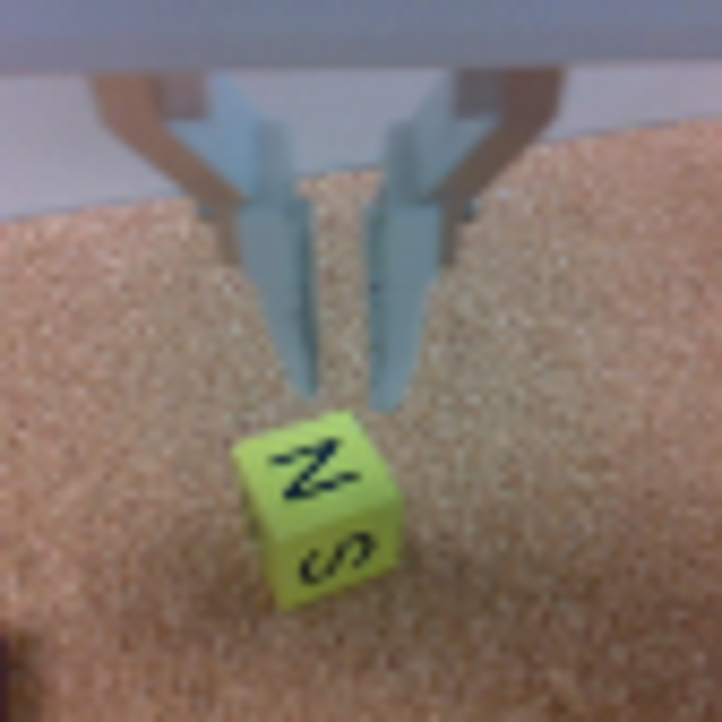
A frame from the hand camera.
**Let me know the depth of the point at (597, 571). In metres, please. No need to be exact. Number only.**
0.26

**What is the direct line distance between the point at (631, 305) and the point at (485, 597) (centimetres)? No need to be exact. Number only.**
15

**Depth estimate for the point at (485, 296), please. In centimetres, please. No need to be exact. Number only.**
36

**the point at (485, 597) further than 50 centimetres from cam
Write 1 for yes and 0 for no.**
0

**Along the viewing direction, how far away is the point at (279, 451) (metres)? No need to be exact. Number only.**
0.25

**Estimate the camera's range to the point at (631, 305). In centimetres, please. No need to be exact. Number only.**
35

